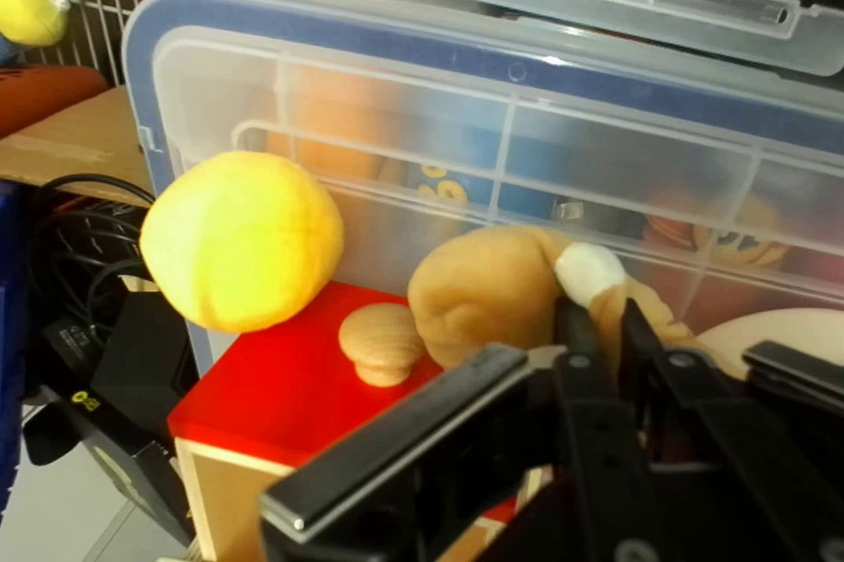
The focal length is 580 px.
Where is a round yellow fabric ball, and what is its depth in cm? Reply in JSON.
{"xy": [242, 239], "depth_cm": 18.7}
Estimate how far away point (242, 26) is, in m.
0.203
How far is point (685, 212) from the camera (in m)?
0.216
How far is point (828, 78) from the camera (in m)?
0.240
